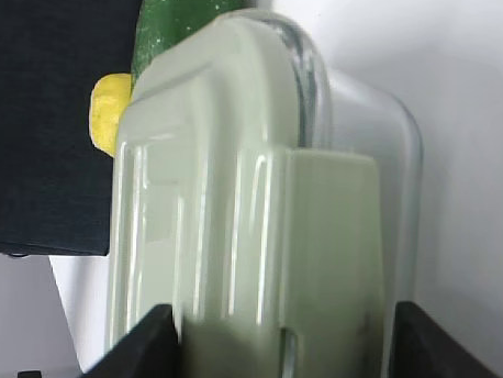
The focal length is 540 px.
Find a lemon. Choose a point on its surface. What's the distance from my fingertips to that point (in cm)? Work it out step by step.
Where the fingertips would meet: pixel (282, 340), depth ≈ 12.1 cm
Lemon: pixel (107, 109), depth ≈ 27.5 cm
Forward = object depth - fingertip depth = 27.5 - 12.1 = 15.4 cm
Right of the fingertips ≈ -9.1 cm
Down from the fingertips ≈ -8.5 cm
Total distance = sqrt(forward^2 + right^2 + down^2) = sqrt(15.4^2 + (-9.1)^2 + (-8.5)^2) = 19.8 cm
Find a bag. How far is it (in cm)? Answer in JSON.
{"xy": [21, 115], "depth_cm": 33.7}
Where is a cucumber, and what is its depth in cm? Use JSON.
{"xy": [181, 10], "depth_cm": 21.2}
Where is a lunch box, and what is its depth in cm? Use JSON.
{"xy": [230, 226], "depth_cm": 10.6}
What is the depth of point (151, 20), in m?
0.218
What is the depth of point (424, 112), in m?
0.140
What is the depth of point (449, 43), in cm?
13.3
